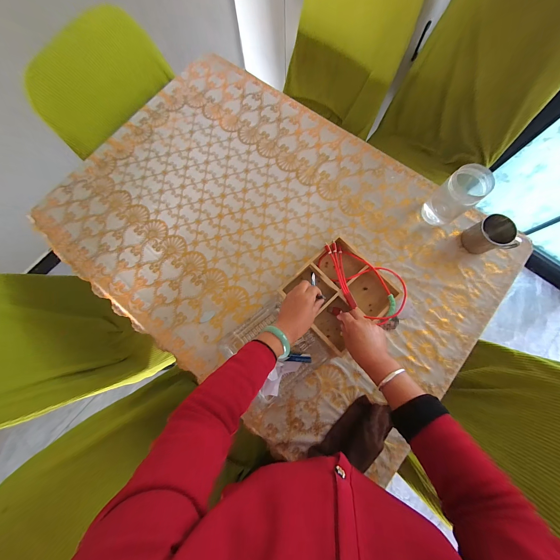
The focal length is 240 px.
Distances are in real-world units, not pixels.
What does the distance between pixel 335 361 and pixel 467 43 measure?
1008 mm

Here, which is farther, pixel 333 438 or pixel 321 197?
pixel 321 197

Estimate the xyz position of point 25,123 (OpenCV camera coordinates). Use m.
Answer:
(-1.300, -0.801, 1.225)

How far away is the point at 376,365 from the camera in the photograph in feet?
1.35

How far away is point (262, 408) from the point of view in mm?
520

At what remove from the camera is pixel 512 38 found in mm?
653

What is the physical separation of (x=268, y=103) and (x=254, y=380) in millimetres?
772

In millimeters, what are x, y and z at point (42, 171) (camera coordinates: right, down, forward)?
(-1443, -661, 1459)

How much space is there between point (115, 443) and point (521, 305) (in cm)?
188.0

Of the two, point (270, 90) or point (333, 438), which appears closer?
point (333, 438)

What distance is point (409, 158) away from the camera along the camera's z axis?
105.6cm

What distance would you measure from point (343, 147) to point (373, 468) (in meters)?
0.78

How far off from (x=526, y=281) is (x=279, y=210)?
5.213 ft

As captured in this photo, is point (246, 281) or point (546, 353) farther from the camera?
point (546, 353)

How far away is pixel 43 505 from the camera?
0.41 metres

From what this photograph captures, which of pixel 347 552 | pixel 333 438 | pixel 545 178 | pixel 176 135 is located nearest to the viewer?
pixel 347 552

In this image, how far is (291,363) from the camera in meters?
0.54

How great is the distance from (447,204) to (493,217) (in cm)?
9.5

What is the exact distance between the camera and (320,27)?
84.2 centimetres

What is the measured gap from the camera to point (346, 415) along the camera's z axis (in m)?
0.51

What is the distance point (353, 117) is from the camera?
93.7 cm

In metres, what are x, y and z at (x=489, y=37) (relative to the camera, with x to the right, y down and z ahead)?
(0.593, -0.688, 0.680)

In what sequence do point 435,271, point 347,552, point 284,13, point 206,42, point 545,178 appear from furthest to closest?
1. point 206,42
2. point 284,13
3. point 545,178
4. point 435,271
5. point 347,552
